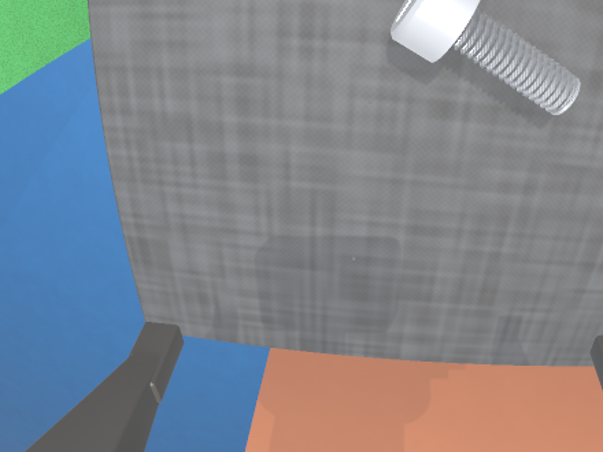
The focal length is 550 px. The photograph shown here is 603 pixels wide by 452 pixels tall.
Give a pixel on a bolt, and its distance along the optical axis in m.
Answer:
[480,37], 0.151 m

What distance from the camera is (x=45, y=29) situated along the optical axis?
0.675m

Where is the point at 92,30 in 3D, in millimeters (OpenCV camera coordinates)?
(-84, -73, 194)

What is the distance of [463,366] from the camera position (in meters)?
0.690

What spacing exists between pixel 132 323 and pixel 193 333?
1.416 meters

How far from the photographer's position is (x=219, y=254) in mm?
245

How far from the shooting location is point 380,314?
251 mm

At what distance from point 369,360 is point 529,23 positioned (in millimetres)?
596

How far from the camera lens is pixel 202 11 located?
0.183m

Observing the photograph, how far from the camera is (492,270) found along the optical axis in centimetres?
22.6

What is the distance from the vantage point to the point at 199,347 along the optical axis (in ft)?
5.251

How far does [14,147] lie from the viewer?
1.301m

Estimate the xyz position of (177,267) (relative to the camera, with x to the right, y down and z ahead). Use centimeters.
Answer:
(-5.9, 2.0, 25.5)
